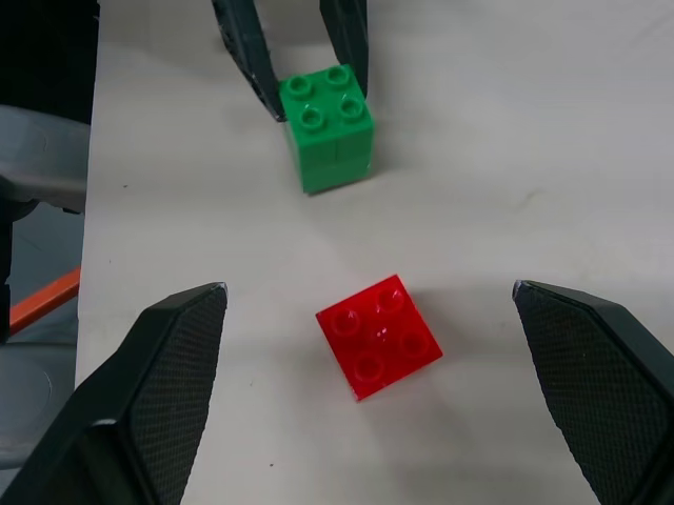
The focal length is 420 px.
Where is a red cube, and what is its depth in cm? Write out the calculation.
Pixel: (380, 339)
Endpoints: (336, 358), (421, 315)
Span in pixels = sqrt((421 - 336)^2 + (358 - 315)^2) = 95 px
Actual span: about 2.9 cm
Depth = focal length * actual span / span in pixels = 420 * 2.9 / 95 = 12.8 cm
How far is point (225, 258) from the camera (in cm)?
17.0
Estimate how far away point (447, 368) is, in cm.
14.7
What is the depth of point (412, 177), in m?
0.182
